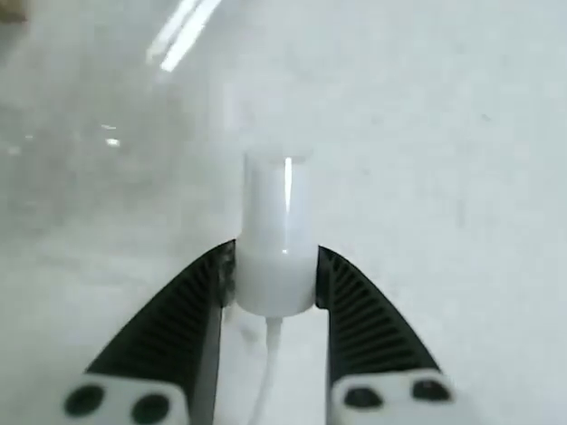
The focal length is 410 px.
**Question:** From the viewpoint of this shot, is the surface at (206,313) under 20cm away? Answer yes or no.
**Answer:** yes

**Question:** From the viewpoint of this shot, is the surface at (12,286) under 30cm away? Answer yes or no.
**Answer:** yes

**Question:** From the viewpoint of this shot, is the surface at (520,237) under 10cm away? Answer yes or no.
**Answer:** no

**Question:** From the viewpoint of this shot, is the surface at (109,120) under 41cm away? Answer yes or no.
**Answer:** yes

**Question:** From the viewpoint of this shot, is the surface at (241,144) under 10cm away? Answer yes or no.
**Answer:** no

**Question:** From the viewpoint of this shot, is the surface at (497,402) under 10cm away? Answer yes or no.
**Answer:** no

